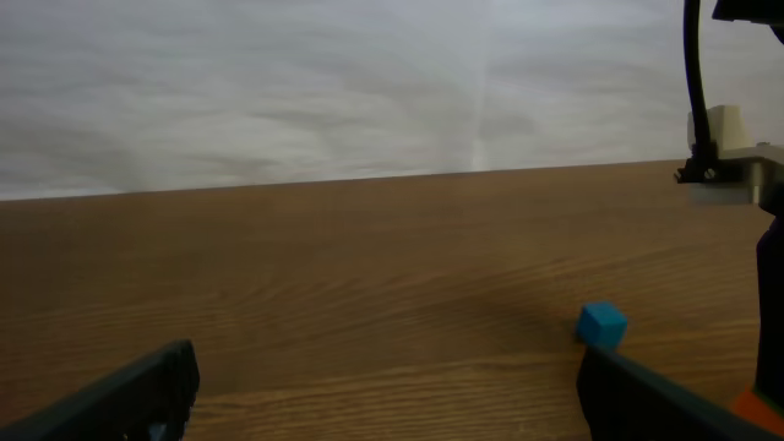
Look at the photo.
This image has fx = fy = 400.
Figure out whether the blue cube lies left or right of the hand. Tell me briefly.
The blue cube? right.

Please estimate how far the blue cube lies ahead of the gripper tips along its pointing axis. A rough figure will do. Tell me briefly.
20 centimetres along the approach axis.

